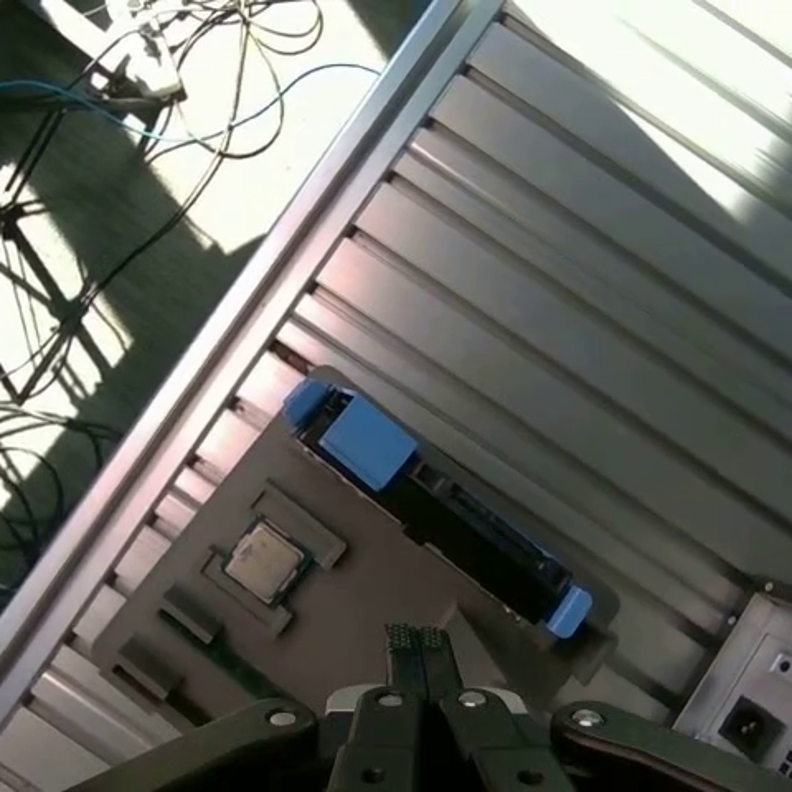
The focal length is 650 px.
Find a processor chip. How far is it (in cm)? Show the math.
Position in the image: (266, 561)
Opposite edges: (239, 543), (289, 581)
Size in pixels = sqrt((289 - 239)**2 + (581 - 543)**2) = 63 px
True size ~ 3.3 cm
Distance = focal length * true size / size in pixels = 650 * 3.3 / 63 = 34.0 cm
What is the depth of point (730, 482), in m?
0.376
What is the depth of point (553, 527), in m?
0.372
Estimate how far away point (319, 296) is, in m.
0.381
